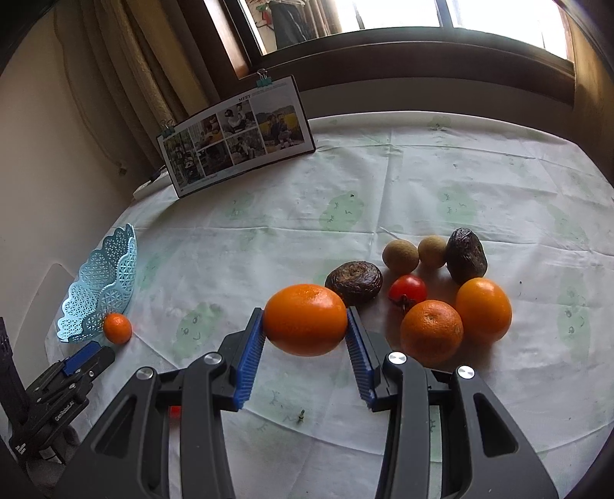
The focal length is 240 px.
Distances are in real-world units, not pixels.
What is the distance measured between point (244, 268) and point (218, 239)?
77 mm

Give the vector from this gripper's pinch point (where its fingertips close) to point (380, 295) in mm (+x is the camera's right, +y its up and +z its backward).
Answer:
(56, 5, -40)

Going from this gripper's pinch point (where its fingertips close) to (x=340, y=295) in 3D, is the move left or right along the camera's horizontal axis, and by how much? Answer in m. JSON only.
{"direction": "right", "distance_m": 0.023}

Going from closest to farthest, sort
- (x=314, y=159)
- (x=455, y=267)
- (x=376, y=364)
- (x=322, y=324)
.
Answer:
(x=376, y=364) < (x=322, y=324) < (x=455, y=267) < (x=314, y=159)

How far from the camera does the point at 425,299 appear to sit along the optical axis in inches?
5.53

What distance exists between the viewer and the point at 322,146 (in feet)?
1.244

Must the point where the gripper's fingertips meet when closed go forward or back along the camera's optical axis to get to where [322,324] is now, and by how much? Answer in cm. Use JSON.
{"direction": "back", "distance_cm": 3.0}

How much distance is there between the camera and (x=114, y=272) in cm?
31.8

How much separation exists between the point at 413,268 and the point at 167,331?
0.238m

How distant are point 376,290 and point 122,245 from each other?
15.87 inches

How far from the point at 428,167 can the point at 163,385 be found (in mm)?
325

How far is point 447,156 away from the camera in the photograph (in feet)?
0.857

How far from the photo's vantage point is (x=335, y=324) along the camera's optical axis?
10.1 centimetres

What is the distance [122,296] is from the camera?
0.233m

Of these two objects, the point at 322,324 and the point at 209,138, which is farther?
the point at 209,138

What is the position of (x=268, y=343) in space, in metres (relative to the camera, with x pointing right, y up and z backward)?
(-0.029, -0.069, -0.169)

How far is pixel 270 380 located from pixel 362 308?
8.5cm

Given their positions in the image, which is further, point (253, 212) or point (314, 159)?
point (314, 159)

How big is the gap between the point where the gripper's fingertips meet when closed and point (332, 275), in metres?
0.050

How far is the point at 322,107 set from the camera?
649 mm

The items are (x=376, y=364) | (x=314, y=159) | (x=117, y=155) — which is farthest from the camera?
(x=117, y=155)

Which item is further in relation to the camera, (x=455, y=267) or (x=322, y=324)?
(x=455, y=267)

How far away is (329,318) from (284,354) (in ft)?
0.258

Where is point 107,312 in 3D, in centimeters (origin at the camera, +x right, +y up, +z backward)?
(-24.2, -7.2, -20.6)

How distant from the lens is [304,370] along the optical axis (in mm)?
148

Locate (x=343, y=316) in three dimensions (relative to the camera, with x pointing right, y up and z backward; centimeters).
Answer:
(1.7, -2.9, -10.5)

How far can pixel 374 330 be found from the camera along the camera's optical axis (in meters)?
0.153
